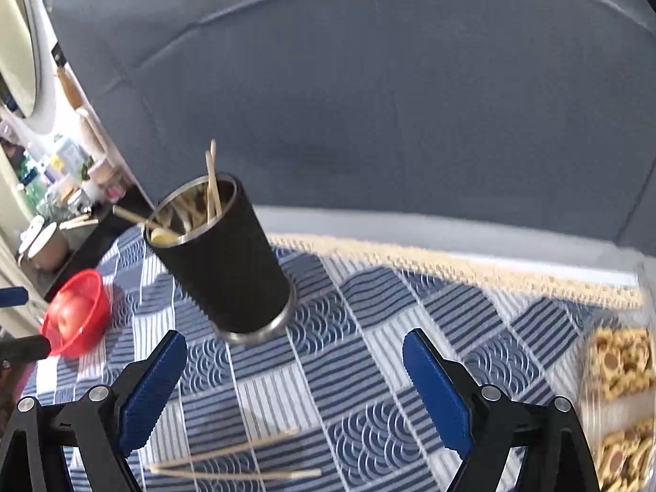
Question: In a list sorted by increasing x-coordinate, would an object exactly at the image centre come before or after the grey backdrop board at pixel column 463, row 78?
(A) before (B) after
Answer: (A) before

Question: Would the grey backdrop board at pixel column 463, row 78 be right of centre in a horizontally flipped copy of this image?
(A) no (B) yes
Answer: (A) no

